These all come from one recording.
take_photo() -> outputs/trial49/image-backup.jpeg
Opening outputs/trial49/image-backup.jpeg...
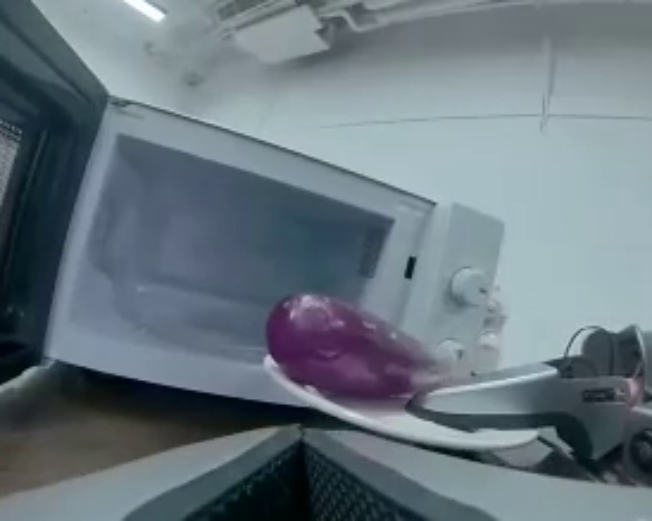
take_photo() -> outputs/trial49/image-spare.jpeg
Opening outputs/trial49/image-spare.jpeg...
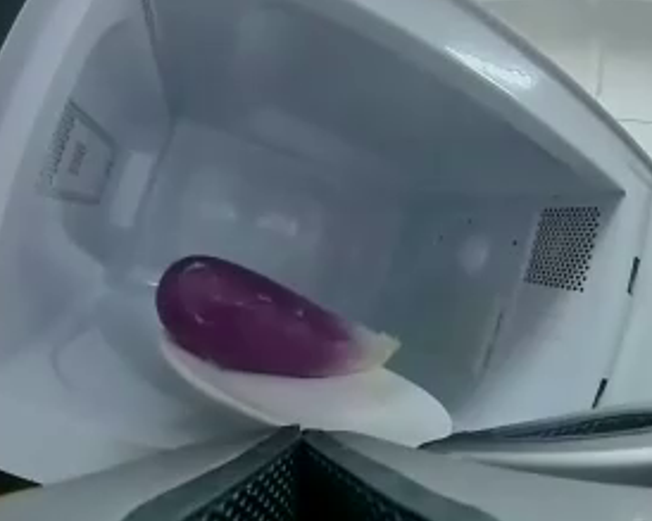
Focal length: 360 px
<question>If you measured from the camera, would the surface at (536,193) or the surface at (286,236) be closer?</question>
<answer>the surface at (536,193)</answer>
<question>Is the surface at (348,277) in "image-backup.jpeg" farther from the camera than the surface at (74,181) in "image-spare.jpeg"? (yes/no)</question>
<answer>yes</answer>
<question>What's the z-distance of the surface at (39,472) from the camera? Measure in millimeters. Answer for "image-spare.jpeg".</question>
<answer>~96 mm</answer>
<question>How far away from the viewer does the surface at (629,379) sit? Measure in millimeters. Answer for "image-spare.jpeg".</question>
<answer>~182 mm</answer>
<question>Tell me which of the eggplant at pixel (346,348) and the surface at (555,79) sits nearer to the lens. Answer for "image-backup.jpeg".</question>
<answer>the eggplant at pixel (346,348)</answer>
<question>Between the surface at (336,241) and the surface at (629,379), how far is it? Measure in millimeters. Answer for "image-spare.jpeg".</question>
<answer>~298 mm</answer>
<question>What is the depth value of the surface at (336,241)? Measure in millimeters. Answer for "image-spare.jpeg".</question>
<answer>~402 mm</answer>
